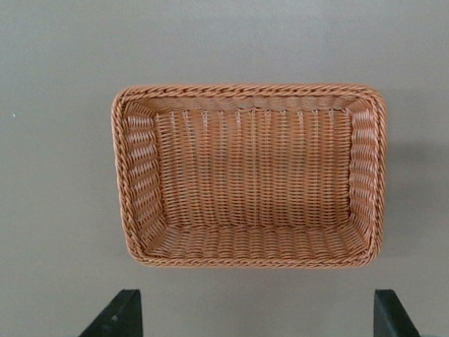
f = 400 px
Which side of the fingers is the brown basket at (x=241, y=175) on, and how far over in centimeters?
Left 5.0 centimeters.
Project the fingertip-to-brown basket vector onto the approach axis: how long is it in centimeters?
39.4 centimeters.
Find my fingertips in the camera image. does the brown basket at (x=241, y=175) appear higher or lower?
Higher.
